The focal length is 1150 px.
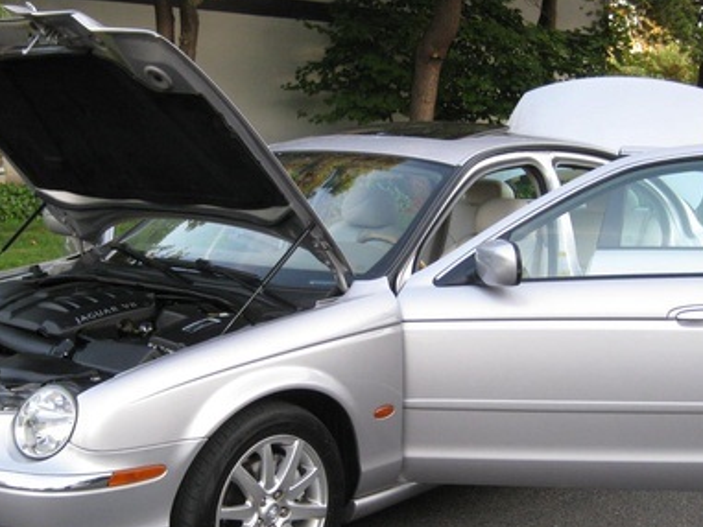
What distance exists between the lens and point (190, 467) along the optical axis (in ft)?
11.9

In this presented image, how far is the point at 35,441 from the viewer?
3.45 meters

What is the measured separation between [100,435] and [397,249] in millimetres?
1580

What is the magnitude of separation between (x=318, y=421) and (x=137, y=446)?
2.40 ft

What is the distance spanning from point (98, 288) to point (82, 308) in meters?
0.30

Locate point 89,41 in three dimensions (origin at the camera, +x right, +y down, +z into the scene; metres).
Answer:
(-0.85, -0.72, 3.75)

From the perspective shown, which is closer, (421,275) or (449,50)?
(421,275)

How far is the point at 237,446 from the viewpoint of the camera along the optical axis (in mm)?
3694

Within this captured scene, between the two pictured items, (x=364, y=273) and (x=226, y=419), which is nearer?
(x=226, y=419)

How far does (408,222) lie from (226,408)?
4.49 ft

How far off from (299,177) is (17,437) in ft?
6.83

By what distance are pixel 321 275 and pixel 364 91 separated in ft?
42.5

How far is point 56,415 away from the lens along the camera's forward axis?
346cm

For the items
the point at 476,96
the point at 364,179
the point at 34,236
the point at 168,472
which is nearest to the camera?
the point at 168,472

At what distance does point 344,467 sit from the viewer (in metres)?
4.17

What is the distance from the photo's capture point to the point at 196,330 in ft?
13.2

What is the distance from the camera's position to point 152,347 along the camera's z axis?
3.89 m

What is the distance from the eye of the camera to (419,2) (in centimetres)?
1752

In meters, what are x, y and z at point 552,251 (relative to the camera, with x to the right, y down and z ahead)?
(0.79, -0.05, 4.52)

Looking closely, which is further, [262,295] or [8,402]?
[262,295]

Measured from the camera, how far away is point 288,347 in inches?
153

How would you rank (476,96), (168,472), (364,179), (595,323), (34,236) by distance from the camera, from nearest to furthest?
(168,472) → (595,323) → (364,179) → (34,236) → (476,96)

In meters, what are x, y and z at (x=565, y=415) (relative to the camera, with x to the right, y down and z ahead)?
(0.78, 0.56, 4.21)
